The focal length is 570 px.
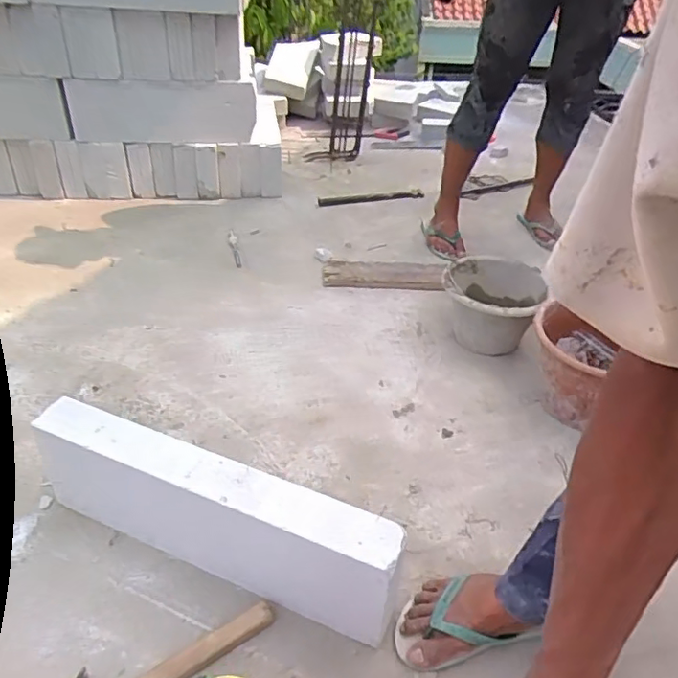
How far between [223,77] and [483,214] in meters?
1.048

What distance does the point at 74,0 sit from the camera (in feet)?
6.054

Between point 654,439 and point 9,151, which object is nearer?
point 654,439

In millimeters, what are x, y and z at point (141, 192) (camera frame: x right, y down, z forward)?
(-724, -535, 2083)

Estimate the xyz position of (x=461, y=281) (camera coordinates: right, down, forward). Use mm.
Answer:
(305, -144, 1419)

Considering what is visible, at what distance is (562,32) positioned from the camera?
1447 mm

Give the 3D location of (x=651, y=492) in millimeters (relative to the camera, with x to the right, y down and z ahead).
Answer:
(182, 90, 332)

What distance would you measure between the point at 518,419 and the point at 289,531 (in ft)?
2.148

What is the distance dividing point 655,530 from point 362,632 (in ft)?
1.942

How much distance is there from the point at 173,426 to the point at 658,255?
1.058 m

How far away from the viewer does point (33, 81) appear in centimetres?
189.3

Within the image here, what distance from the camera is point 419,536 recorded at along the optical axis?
3.180ft

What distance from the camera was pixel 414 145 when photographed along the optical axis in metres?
2.770

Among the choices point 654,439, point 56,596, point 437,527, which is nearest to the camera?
point 654,439

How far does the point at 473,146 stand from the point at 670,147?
154.5cm

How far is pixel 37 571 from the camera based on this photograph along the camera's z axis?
2.895ft

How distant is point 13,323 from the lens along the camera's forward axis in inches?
54.17

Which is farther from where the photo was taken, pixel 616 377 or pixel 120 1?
pixel 120 1

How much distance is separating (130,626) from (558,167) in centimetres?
175.0

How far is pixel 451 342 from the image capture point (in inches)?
55.81

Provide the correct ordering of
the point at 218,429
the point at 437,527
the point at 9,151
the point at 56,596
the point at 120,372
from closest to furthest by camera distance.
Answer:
the point at 56,596 < the point at 437,527 < the point at 218,429 < the point at 120,372 < the point at 9,151

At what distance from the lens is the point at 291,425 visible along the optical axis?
1158mm

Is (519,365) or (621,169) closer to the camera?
(621,169)
